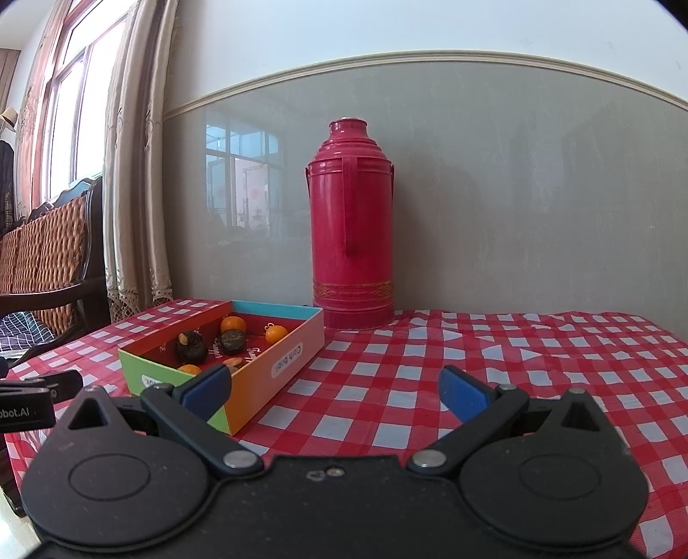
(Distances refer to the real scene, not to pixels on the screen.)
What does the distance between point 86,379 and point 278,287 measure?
18.52 inches

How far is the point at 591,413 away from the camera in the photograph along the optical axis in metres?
0.064

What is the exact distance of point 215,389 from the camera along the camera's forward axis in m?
0.111

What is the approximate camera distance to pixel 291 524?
1.57 inches

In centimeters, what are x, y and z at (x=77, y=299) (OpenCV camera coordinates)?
(-71.7, 2.0, 67.8)

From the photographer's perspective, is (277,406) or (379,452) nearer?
(379,452)

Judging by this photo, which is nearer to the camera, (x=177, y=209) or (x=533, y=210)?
(x=533, y=210)

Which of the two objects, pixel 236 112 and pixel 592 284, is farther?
pixel 236 112

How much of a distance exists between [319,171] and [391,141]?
193 mm

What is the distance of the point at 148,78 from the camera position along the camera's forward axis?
0.635 metres

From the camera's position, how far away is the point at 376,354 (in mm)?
427

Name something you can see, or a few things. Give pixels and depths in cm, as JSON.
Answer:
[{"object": "tall red thermos", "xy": [353, 224], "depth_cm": 47.4}, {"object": "tablecloth", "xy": [516, 366], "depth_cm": 35.1}]

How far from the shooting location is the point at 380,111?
0.575 meters

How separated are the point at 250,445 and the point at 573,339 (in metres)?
0.482

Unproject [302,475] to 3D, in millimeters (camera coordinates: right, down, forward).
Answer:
(-6, 33, 51)

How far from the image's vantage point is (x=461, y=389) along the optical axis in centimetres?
10.8

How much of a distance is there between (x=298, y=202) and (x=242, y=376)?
48.3 cm

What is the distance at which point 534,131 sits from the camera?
0.484m
